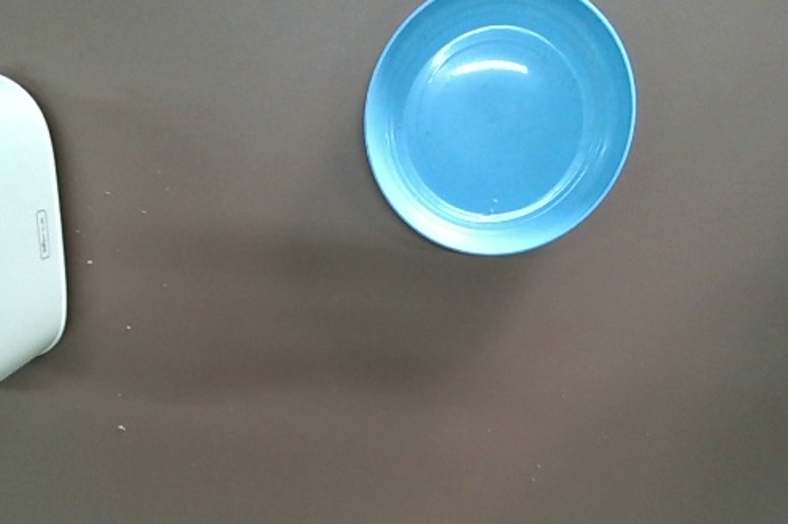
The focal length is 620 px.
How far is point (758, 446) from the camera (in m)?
0.563
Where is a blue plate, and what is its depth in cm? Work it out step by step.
Pixel: (501, 102)
Endpoints: (366, 114), (634, 114)
Size in pixels = 634 - 366 = 268 px
True size: about 19.6 cm
Depth = focal length * true size / size in pixels = 620 * 19.6 / 268 = 45.3 cm
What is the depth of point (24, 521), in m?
0.613
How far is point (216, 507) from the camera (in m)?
0.601
